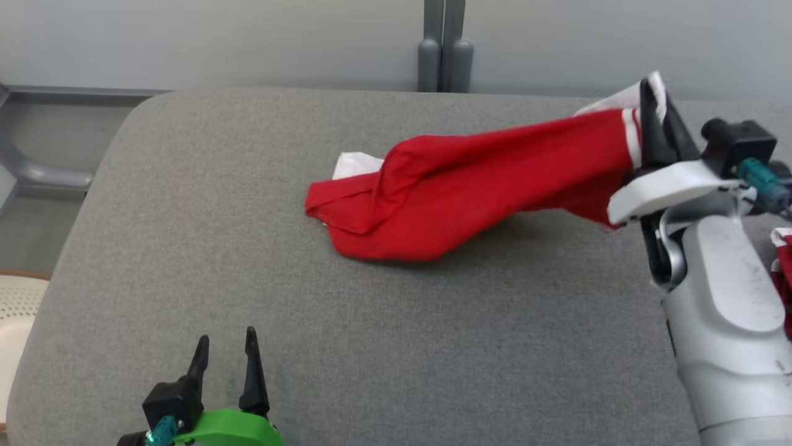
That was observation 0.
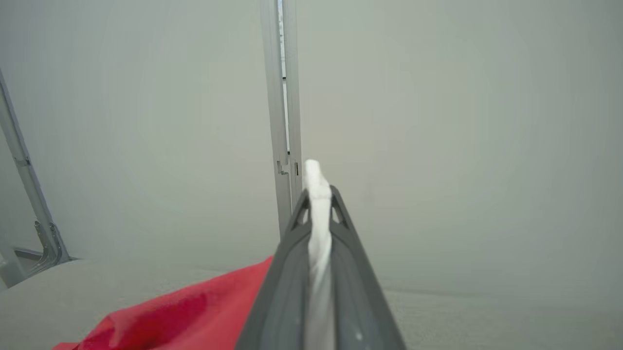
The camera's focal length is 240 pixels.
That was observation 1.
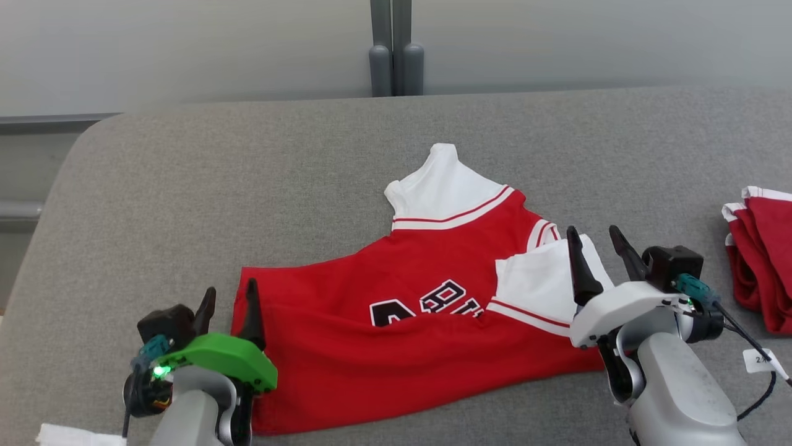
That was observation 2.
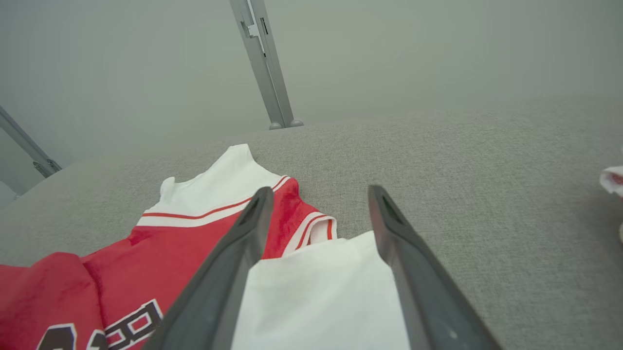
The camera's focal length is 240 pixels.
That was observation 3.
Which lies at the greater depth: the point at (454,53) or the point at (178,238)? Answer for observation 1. point at (178,238)
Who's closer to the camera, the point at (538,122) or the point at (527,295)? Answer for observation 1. point at (538,122)
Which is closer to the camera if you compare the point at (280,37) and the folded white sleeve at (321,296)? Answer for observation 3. folded white sleeve at (321,296)
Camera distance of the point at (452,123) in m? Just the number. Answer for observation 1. 0.519
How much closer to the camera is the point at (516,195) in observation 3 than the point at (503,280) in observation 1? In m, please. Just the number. 0.390
